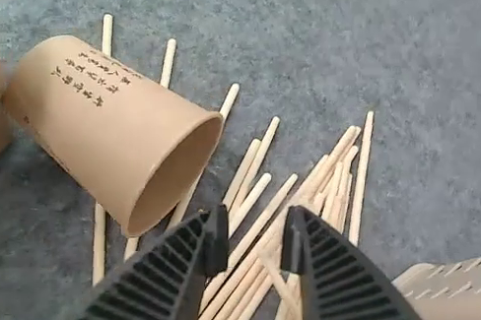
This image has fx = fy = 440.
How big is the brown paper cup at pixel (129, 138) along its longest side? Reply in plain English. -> About 3.9 inches, I think.
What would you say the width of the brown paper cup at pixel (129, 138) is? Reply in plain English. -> Best guess: 2.2 inches.
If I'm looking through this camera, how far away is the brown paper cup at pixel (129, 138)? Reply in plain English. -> Depth: 7.3 inches.
